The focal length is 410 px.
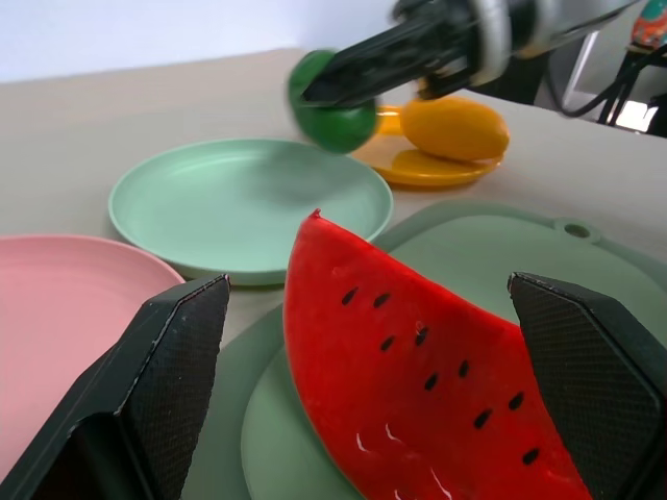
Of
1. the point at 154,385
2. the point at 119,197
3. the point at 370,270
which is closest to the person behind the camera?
the point at 154,385

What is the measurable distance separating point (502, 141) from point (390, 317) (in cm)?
30.0

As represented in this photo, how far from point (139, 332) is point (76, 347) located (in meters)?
0.154

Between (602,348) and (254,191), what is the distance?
0.294 metres

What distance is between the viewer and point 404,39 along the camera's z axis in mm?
216

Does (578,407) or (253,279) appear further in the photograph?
(253,279)

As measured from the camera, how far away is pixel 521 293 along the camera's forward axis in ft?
0.322

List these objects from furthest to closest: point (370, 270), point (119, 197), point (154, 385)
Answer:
point (119, 197), point (370, 270), point (154, 385)

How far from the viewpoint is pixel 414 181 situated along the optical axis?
349mm

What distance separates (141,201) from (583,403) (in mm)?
297

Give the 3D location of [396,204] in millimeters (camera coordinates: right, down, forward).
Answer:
(51, -38, 333)

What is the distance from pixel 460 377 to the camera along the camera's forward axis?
0.109 metres

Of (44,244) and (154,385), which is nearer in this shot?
(154,385)

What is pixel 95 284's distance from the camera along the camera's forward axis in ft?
0.705

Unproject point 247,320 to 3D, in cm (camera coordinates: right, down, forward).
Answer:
(-4.4, 3.5, 20.8)

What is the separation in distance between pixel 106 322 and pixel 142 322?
155 mm

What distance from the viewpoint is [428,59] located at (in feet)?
0.736

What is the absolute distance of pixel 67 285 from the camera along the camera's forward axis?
0.216 m

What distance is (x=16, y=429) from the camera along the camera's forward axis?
0.158 m

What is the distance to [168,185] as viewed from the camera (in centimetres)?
32.5

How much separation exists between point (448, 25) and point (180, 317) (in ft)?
0.710

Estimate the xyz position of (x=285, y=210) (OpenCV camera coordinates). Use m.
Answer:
(-0.037, -0.031, 0.312)

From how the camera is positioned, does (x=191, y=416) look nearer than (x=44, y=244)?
Yes
